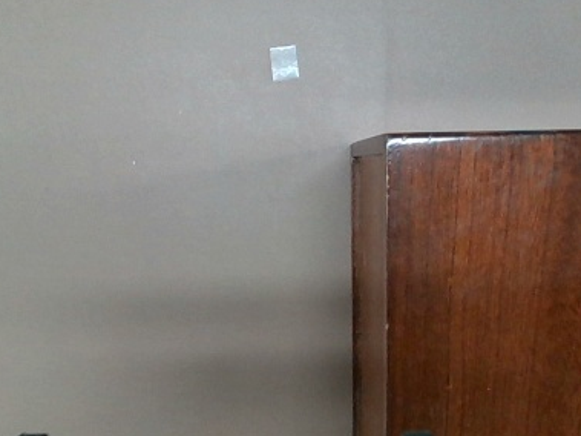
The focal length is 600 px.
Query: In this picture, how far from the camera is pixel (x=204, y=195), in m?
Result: 0.557
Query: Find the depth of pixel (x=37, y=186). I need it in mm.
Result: 555
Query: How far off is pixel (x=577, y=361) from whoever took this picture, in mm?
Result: 357
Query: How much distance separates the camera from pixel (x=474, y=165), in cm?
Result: 34.6
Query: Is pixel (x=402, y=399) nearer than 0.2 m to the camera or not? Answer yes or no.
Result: no
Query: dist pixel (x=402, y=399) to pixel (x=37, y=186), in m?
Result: 0.391
